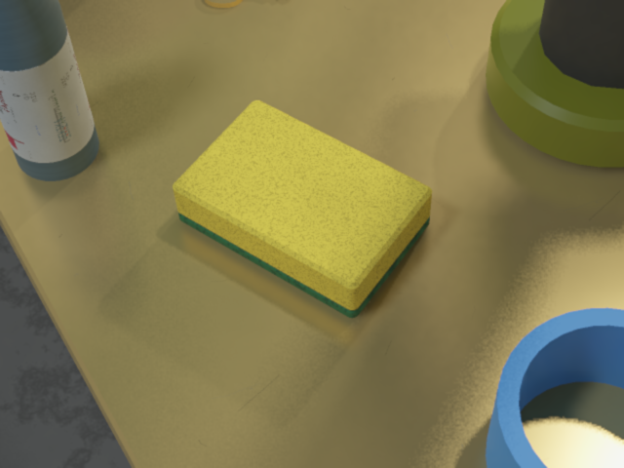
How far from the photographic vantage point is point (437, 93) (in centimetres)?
60.1

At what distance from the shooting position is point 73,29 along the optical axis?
638 mm

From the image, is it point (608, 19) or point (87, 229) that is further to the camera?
point (87, 229)

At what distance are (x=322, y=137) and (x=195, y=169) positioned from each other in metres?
0.063

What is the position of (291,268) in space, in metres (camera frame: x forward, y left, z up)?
(0.520, 0.010, -0.016)

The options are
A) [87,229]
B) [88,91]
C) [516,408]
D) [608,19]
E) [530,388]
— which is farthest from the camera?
[88,91]

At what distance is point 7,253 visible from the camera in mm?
1468

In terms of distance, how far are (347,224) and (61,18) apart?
16.1 centimetres

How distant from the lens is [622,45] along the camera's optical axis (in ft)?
1.733

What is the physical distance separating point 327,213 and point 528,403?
125mm

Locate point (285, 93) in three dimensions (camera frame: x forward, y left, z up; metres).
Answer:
(0.605, 0.014, 0.076)

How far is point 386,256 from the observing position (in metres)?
0.516

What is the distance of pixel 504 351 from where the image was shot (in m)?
0.508

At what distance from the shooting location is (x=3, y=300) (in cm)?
142.6

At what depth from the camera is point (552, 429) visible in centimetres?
48.5

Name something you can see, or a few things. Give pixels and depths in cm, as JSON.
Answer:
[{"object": "sponge", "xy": [304, 207], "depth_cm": 52.5}]

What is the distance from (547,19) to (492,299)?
5.63 inches

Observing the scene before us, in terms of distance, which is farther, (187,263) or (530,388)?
(187,263)
